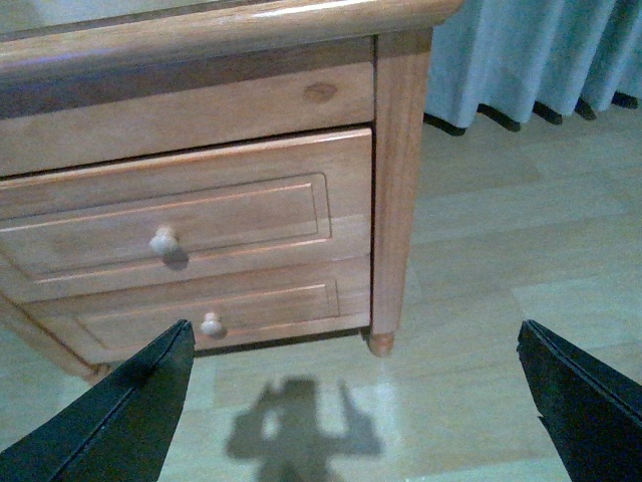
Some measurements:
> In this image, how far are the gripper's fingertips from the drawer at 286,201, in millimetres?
249 millimetres
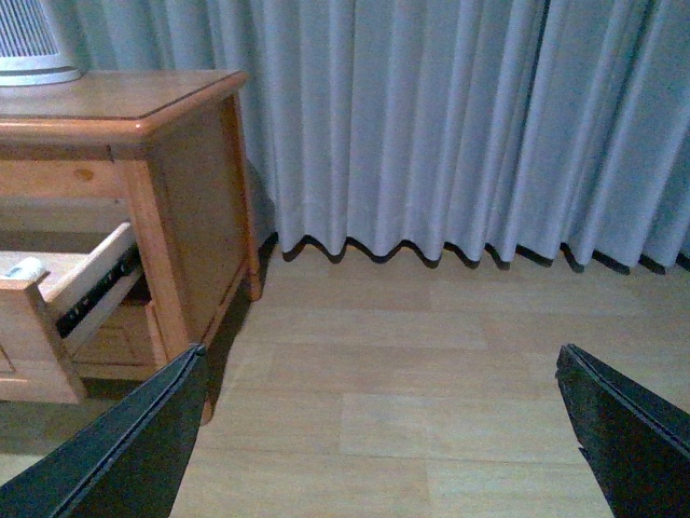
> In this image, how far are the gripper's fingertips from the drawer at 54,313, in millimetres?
399 millimetres
